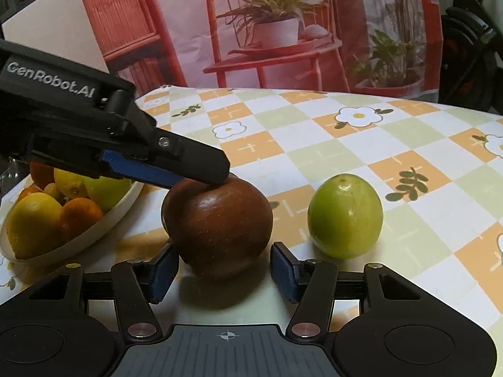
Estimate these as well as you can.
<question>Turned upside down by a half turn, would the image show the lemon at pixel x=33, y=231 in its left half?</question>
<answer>no</answer>
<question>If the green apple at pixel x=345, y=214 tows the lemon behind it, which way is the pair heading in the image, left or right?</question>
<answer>right</answer>
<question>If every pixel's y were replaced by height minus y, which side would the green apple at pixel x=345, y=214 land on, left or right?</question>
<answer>right</answer>
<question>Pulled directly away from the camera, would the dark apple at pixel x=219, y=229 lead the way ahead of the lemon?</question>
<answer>no</answer>
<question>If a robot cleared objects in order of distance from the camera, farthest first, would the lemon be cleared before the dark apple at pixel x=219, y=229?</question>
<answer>yes</answer>
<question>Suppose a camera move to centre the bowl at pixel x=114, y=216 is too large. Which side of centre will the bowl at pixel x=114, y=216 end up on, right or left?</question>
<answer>right</answer>
